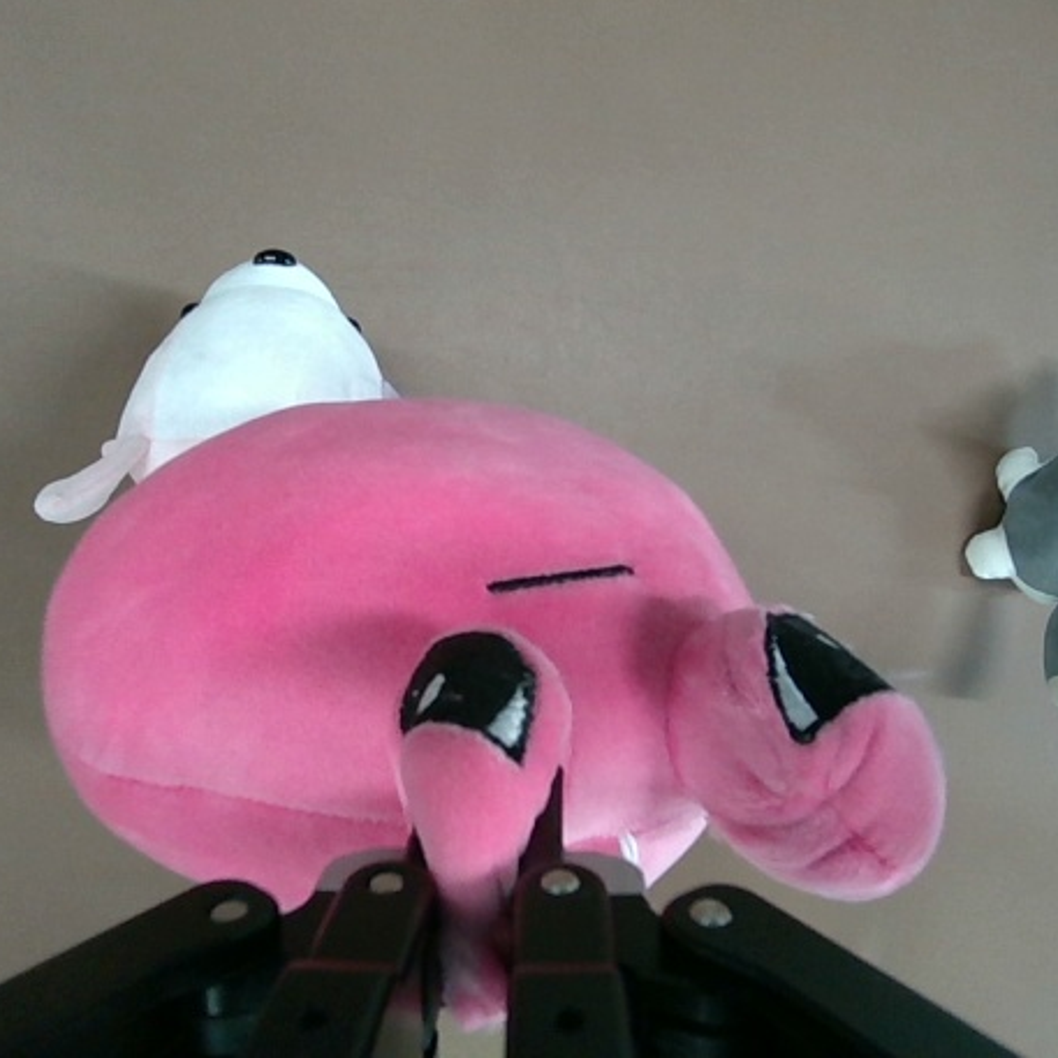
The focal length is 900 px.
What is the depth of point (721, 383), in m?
0.597
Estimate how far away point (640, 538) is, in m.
0.189
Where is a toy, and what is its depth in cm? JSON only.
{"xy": [346, 635], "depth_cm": 17.1}
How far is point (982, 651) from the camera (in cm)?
74.6
